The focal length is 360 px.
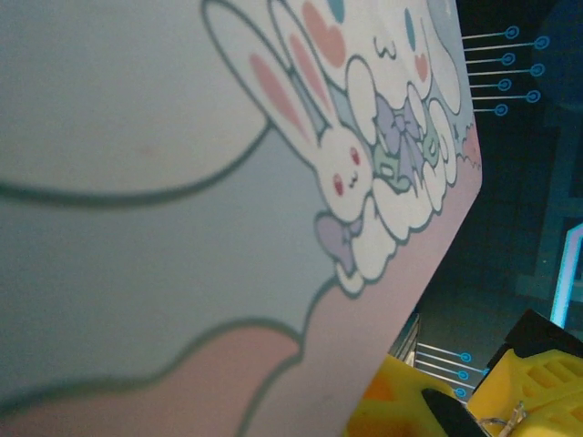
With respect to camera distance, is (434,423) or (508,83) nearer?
(434,423)

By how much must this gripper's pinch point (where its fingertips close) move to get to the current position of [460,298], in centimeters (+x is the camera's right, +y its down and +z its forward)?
(29.6, 10.7, 52.6)

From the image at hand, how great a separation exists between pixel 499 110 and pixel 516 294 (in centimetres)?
29.6

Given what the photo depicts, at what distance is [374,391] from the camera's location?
62 mm

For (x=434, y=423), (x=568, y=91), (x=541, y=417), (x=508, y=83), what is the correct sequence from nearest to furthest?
(x=434, y=423), (x=541, y=417), (x=568, y=91), (x=508, y=83)

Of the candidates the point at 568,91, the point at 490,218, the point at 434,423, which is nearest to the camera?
the point at 434,423

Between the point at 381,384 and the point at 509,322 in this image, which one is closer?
the point at 381,384

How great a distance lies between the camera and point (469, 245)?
0.598 m

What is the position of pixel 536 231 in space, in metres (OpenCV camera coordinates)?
(0.381, 0.021, 0.544)

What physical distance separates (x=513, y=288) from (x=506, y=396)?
0.522 metres

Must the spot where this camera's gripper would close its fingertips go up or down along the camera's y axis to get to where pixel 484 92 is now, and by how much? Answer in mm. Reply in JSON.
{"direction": "up", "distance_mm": 231}

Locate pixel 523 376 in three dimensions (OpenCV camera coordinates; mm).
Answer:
(94, 64, 142)

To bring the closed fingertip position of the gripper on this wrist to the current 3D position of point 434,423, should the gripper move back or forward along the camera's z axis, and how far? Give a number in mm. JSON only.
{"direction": "back", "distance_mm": 40}

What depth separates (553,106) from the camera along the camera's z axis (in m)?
0.509

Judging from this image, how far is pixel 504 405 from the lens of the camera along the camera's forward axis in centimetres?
13.2

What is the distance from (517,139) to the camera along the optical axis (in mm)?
538

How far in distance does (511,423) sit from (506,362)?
0.030 m

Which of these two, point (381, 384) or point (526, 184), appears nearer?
point (381, 384)

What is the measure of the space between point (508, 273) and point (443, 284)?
105 mm

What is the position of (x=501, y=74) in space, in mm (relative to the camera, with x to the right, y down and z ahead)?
(321, -220, 535)

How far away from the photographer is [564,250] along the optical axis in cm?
52.9

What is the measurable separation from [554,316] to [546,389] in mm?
524

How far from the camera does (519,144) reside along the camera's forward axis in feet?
1.764

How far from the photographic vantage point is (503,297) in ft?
1.914

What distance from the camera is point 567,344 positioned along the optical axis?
170mm

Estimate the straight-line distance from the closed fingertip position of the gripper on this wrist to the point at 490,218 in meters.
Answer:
0.582
